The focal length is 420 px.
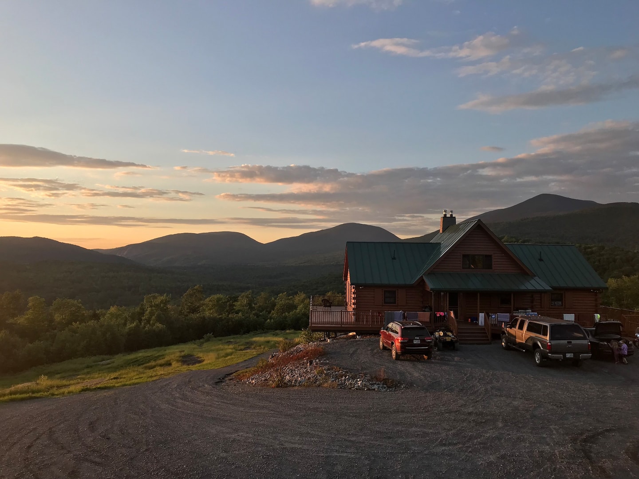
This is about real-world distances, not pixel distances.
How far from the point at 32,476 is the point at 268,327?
54462mm

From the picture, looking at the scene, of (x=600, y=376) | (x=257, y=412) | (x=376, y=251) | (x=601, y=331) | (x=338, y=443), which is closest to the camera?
(x=338, y=443)

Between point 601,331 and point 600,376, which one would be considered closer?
point 600,376

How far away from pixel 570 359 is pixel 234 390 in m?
14.7

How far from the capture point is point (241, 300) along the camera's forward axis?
3009 inches

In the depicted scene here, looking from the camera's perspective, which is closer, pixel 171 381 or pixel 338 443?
pixel 338 443

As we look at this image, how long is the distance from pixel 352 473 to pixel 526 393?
9.09 meters

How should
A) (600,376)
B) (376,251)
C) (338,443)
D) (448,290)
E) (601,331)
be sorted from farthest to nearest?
(376,251)
(448,290)
(601,331)
(600,376)
(338,443)

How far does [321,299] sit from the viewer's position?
37.2 meters

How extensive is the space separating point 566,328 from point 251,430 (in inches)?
584

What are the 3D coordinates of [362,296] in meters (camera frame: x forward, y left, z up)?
(29.02, -2.99, -3.91)

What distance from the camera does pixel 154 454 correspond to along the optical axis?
1006 cm

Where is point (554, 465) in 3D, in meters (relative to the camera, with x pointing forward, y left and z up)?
(8.98, -5.02, -4.84)

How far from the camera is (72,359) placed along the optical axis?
160 ft

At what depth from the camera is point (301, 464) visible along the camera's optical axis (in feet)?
30.1

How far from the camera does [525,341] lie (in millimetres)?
20625

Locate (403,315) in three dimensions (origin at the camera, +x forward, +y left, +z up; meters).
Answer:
(26.88, -5.35, -4.84)

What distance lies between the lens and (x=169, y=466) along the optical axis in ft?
30.4

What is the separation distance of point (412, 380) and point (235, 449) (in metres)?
8.86

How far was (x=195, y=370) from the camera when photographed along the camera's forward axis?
93.9 feet

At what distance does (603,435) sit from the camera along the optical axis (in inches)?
423

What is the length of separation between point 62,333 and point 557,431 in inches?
2213

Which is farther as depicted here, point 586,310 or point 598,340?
point 586,310
